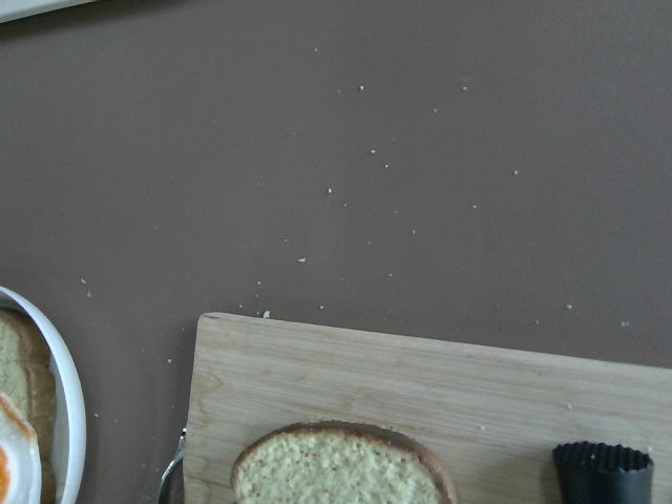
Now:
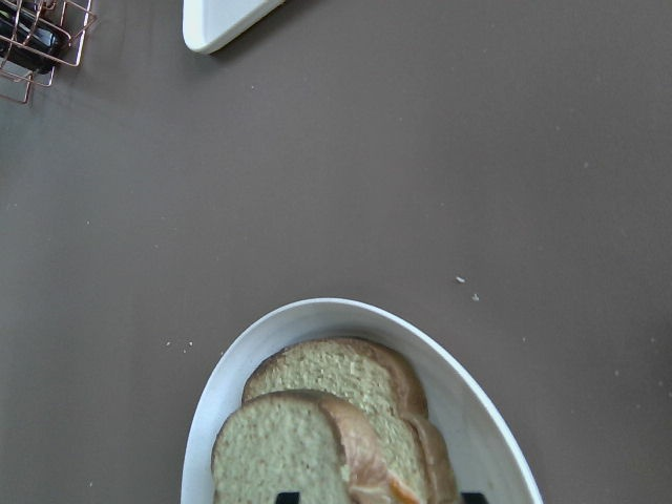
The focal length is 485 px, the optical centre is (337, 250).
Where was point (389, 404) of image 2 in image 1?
[16, 357]
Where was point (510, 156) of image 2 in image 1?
[123, 208]
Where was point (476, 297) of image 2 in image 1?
[89, 294]
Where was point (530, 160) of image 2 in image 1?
[132, 214]
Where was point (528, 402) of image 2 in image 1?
[102, 362]
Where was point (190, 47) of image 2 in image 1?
out of view
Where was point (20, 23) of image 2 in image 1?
out of view
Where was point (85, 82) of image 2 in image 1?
out of view
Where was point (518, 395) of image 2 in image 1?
[98, 357]
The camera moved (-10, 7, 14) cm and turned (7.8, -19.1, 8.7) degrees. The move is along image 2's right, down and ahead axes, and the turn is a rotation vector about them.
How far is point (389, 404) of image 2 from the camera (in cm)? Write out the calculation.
Same point in image 1: (16, 357)
Lens distortion: small
With the camera's turn undone = (16, 357) rotated by (-7.8, 19.1, -8.7) degrees = (225, 441)
Shift in x = 225 - 389 = -164 px
Pixels from centre = 225 - 337 = -112 px
Depth = (focal length × move right - pixels from centre × move ahead) / shift = (485 × (-10) - (-112) × 14) / (-164) = (-4850 - (-1568)) / (-164) = -3282 / (-164) = 20.0 cm
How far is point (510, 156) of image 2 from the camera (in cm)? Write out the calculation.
Same point in image 1: (123, 208)
Lens distortion: small
With the camera's turn undone = (123, 208) rotated by (-7.8, 19.1, -8.7) degrees = (298, 294)
Shift in x = 298 - 510 = -212 px
Pixels from centre = 298 - 337 = -39 px
Depth = (focal length × move right - pixels from centre × move ahead) / shift = (485 × (-10) - (-39) × 14) / (-212) = (-4850 - (-546)) / (-212) = -4304 / (-212) = 20.3 cm
